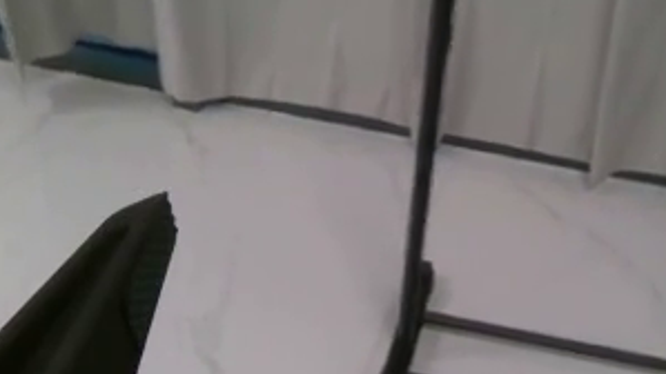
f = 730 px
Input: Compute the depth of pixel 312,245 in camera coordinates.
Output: Maybe 131 cm.
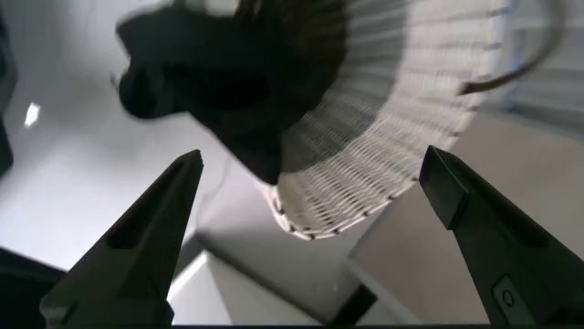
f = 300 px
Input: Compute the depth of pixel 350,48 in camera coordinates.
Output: Maybe 59 cm.
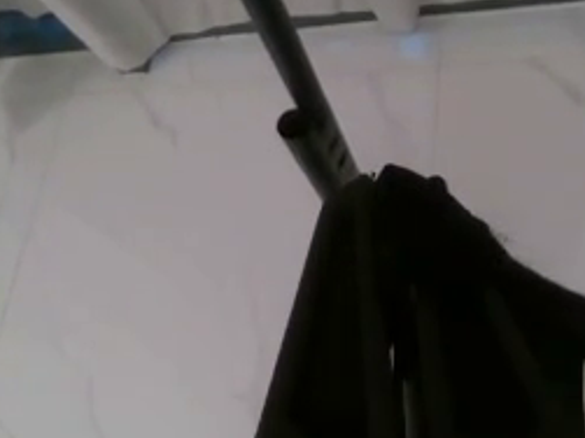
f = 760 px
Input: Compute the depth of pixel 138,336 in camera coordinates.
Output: Maybe 132 cm.
